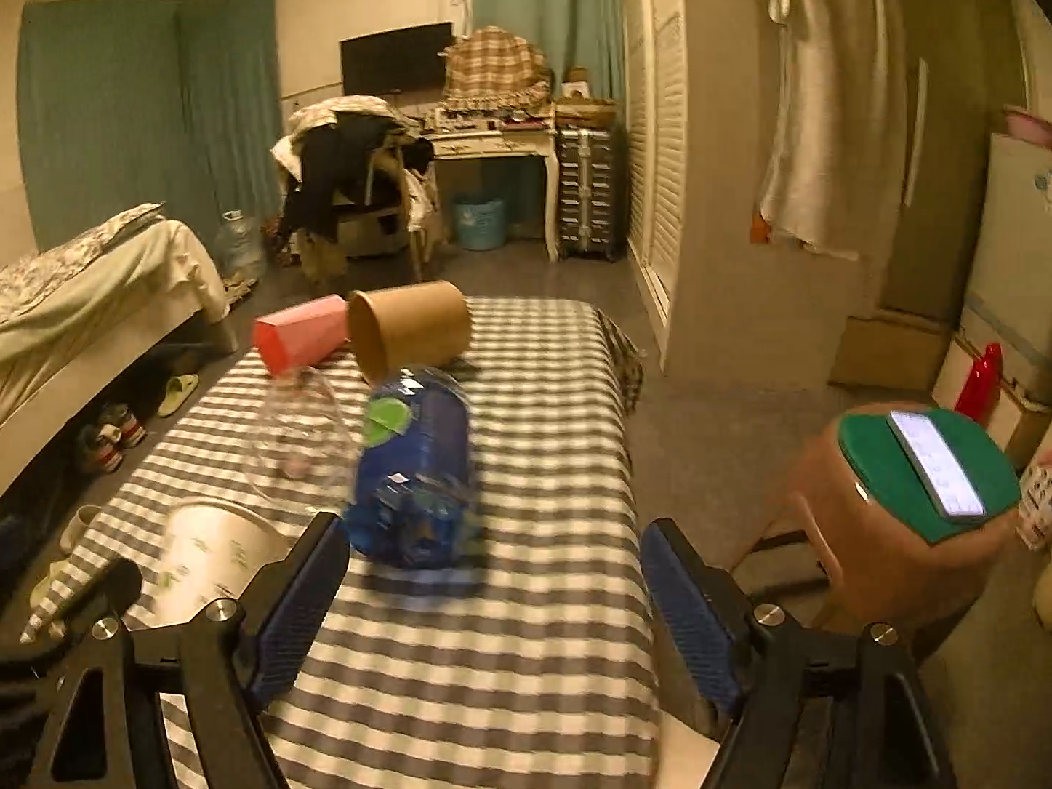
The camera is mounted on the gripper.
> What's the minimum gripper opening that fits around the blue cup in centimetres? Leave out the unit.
6.1
